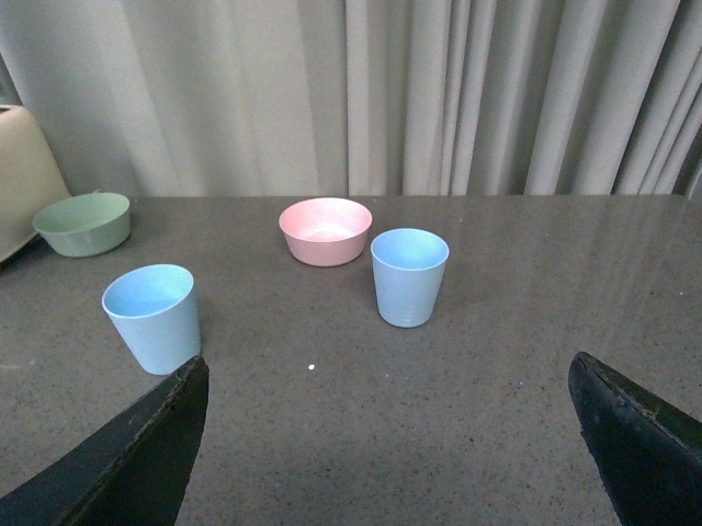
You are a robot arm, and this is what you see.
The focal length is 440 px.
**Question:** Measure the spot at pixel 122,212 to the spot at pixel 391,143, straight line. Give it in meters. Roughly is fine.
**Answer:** Around 0.41 meters.

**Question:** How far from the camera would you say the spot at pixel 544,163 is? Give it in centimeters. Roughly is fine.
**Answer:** Roughly 71 centimeters from the viewpoint.

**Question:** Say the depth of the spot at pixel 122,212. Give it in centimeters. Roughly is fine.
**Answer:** Roughly 61 centimeters.

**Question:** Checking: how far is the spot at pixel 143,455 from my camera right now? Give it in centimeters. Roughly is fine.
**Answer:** Somewhere near 7 centimeters.

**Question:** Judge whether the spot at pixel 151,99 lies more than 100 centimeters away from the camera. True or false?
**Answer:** False

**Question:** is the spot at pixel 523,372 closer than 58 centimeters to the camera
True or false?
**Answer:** True

